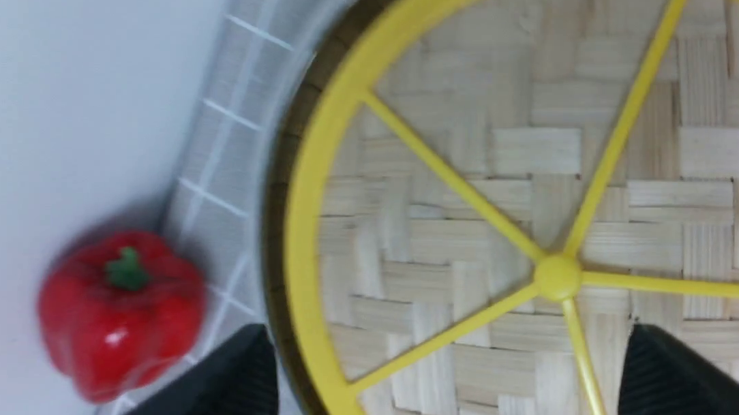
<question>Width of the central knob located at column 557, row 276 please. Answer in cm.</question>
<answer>It measures about 1.5 centimeters.</answer>
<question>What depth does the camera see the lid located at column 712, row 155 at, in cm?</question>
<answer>Roughly 18.7 centimeters from the viewpoint.</answer>
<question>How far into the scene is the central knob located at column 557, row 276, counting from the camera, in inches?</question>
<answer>Estimated at 7.7 inches.</answer>
